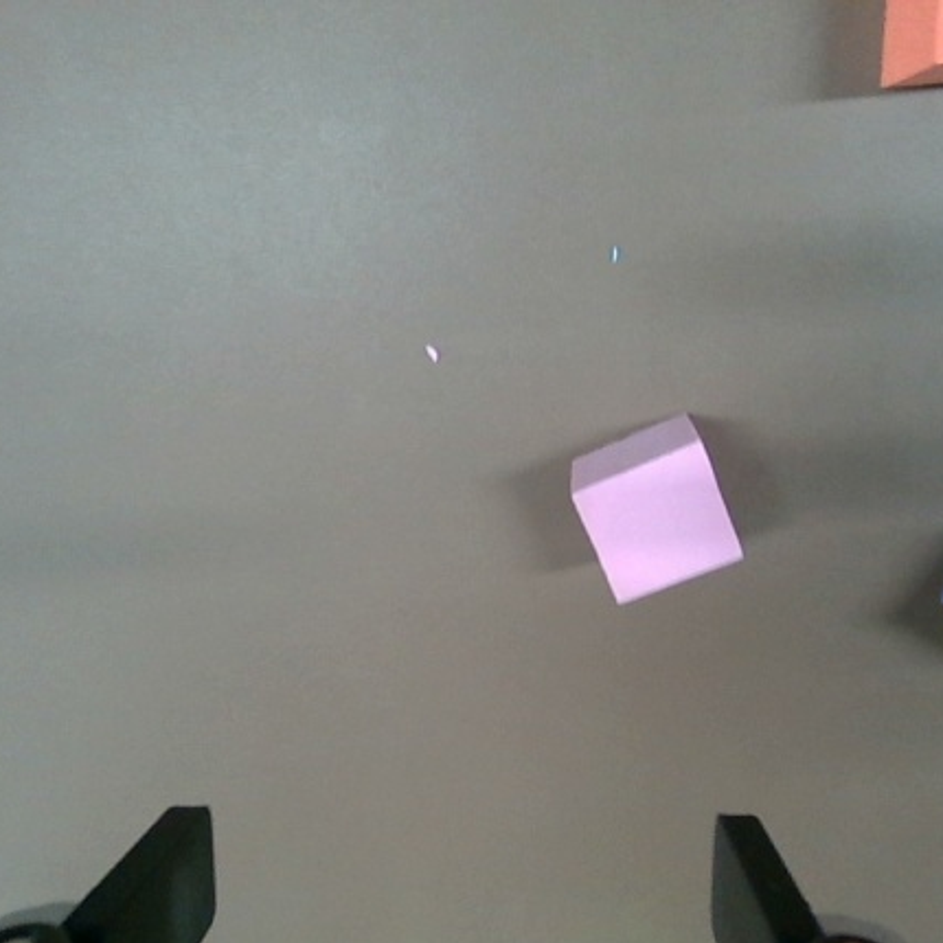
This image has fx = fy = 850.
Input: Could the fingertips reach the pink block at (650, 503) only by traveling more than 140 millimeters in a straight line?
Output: yes
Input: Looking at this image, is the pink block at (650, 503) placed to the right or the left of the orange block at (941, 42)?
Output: left
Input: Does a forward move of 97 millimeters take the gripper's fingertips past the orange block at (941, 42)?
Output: no
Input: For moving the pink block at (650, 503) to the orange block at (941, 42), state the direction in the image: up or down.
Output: up
